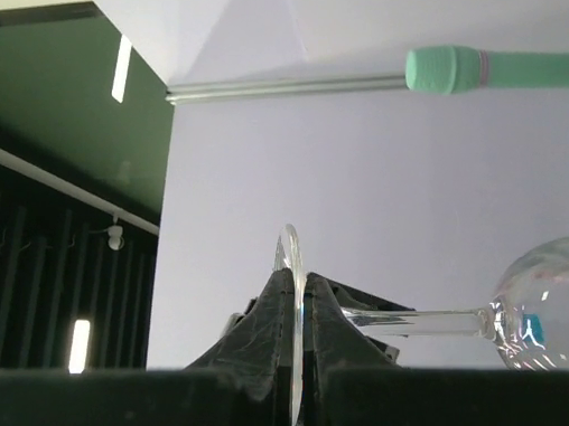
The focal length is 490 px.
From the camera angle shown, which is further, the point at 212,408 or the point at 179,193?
the point at 179,193

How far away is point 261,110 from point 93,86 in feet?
2.499

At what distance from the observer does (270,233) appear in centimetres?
100.5

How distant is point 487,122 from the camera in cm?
96.4

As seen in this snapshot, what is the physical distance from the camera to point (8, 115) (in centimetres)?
172.4

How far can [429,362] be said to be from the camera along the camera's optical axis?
87.9cm

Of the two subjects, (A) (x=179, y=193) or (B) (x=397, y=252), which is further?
(A) (x=179, y=193)

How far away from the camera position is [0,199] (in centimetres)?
187.3

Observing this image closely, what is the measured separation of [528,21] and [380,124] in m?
0.329

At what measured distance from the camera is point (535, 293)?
0.166 metres

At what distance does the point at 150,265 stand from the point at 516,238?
2205 millimetres

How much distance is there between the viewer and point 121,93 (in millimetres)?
1576

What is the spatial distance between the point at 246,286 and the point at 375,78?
20.32 inches

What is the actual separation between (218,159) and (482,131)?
55.6 cm

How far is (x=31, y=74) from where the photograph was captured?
4.926 feet

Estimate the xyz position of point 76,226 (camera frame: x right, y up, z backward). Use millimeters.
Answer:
(-940, -62, -2250)

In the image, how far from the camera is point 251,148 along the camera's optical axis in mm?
1061

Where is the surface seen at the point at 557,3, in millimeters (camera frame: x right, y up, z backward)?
(458, 352, -785)

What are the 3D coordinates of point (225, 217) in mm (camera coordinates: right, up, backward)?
(-122, -10, -1033)

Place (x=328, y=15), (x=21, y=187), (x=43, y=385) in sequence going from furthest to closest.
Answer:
(x=21, y=187) > (x=328, y=15) > (x=43, y=385)

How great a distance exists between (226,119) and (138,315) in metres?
1.810

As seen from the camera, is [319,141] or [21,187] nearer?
[319,141]

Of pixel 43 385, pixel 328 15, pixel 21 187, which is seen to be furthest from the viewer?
pixel 21 187
